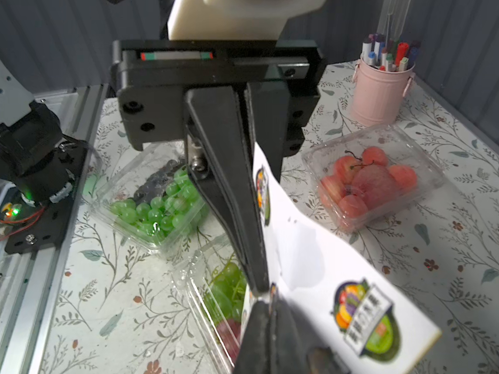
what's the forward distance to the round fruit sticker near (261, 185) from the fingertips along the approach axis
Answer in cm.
3.1 cm

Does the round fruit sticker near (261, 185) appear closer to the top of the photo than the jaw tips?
yep

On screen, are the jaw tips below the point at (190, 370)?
nope

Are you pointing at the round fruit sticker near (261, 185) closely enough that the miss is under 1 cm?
nope

